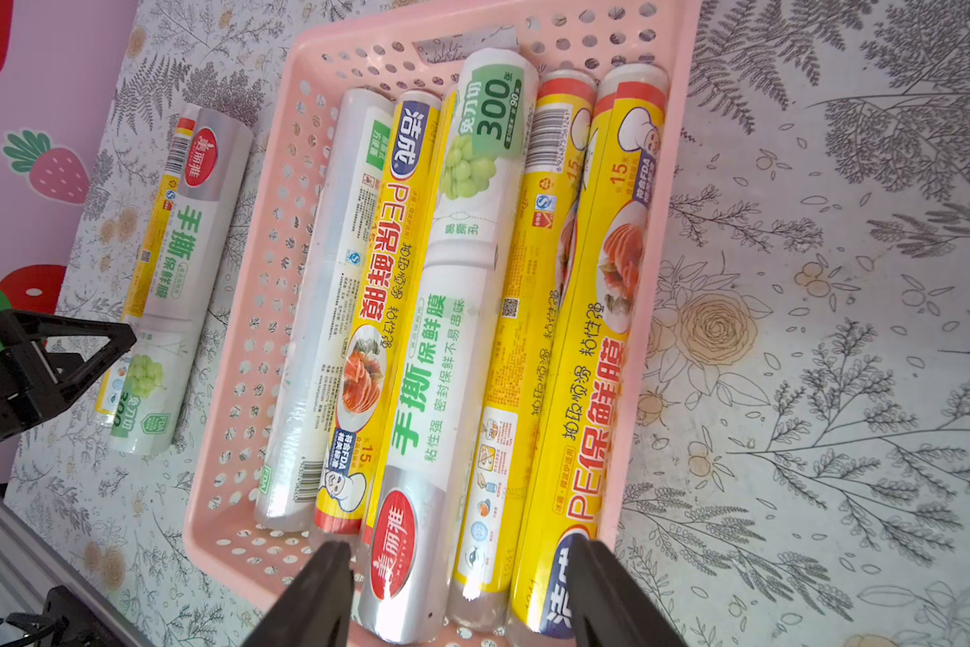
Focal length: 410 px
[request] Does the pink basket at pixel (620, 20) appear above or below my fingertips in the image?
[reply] above
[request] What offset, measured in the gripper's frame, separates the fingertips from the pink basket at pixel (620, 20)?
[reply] 8.5 cm to the right, 12.9 cm up and 20.1 cm forward
